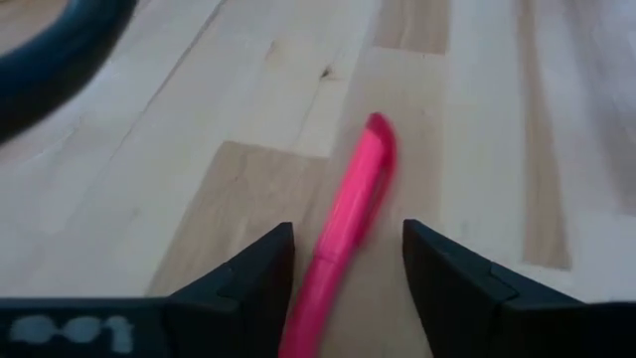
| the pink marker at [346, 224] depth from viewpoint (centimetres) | 10.7 |
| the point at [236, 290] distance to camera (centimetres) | 6.2 |
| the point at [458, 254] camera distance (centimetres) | 7.9 |
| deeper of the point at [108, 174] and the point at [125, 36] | point at [125, 36] |
